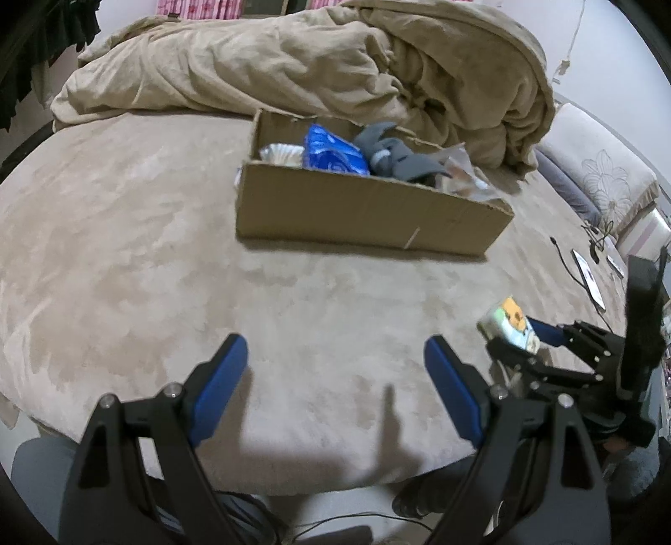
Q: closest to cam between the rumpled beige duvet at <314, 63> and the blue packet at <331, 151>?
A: the blue packet
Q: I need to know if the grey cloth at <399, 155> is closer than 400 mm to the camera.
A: yes
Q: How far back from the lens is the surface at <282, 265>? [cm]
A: 18.2 cm
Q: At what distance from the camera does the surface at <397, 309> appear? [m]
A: 0.189 m
